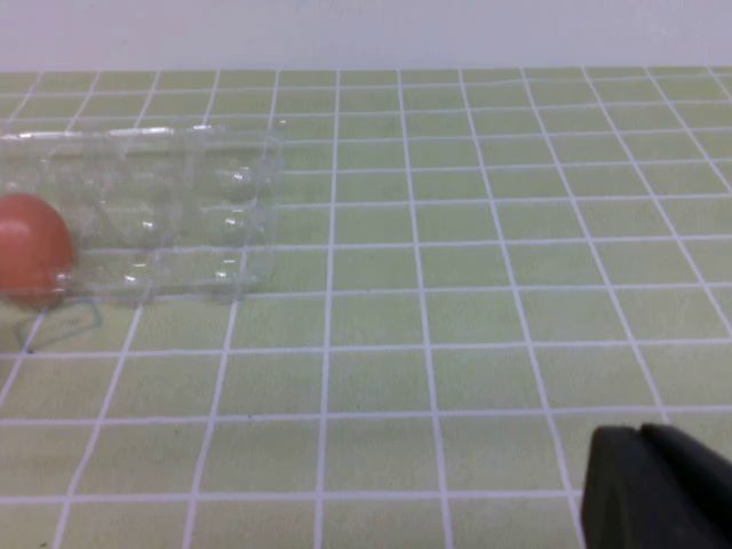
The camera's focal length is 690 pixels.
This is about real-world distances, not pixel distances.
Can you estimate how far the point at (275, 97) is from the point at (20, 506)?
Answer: About 35.0 cm
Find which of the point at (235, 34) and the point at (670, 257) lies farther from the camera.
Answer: The point at (235, 34)
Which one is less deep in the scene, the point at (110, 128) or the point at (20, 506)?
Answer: The point at (20, 506)
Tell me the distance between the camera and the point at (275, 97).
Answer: About 52.9 cm
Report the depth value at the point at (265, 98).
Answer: About 52.8 cm
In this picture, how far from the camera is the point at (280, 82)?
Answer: About 54.7 cm
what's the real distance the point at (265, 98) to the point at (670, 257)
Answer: About 30.9 cm
